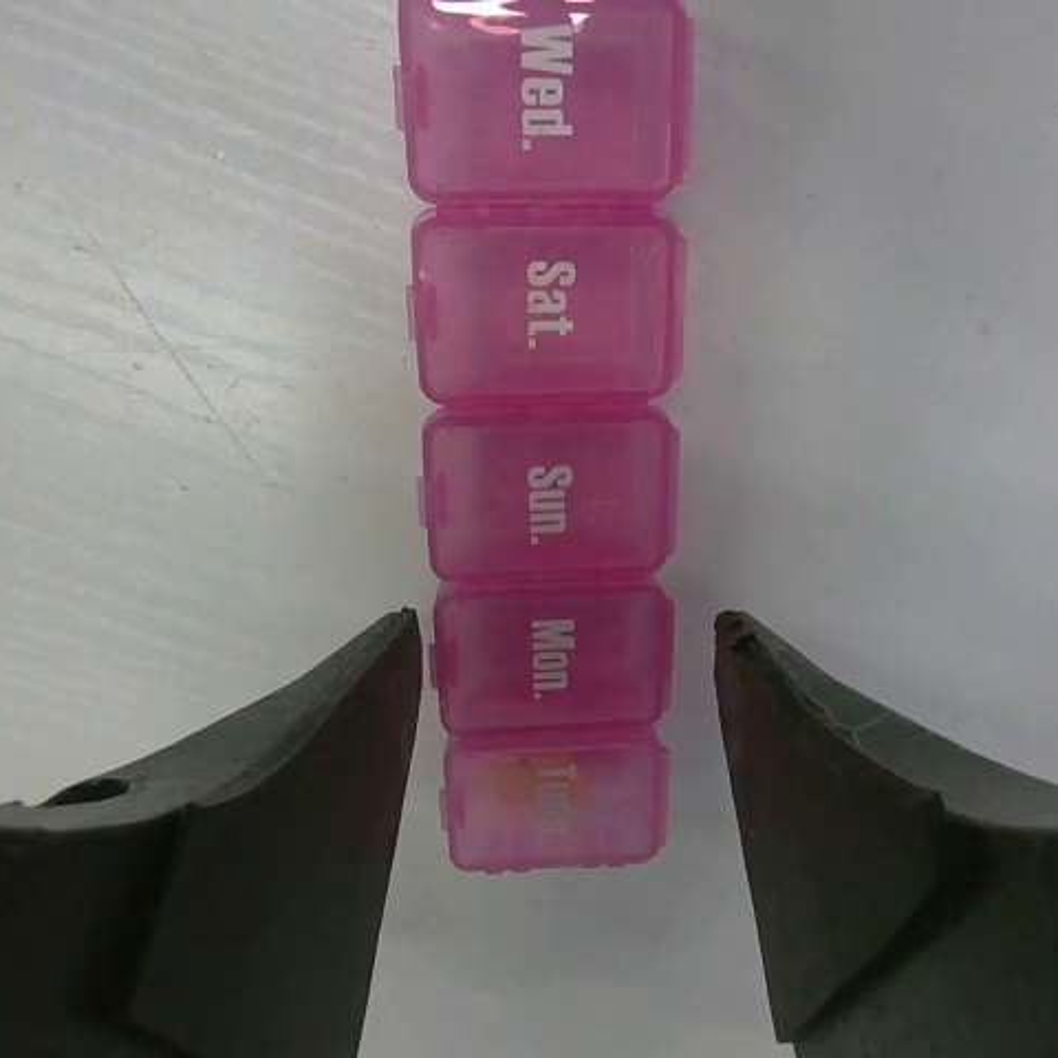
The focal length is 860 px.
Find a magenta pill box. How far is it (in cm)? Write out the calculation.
Pixel: (530, 100)
Opposite edges: (397, 102), (688, 102)
Size in pixels = 688 - 397 = 291 px
Real size ≈ 3.9 cm
Depth = focal length · real size / size in pixels = 860 · 3.9 / 291 = 11.5 cm
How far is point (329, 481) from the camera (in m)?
0.152
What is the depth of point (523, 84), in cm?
11.3
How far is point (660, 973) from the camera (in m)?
0.196
